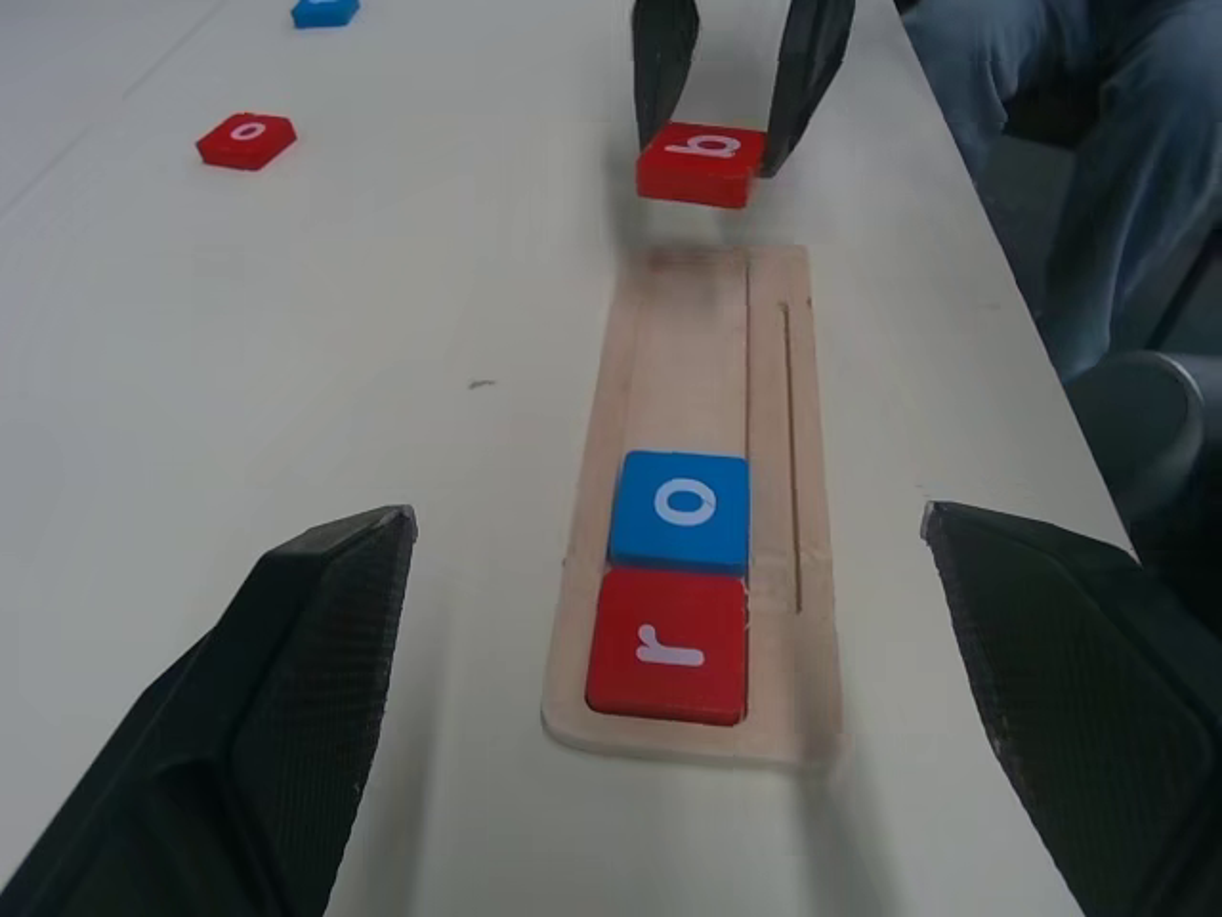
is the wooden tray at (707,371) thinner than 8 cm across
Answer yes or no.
Yes
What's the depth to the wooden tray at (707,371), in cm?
20.9
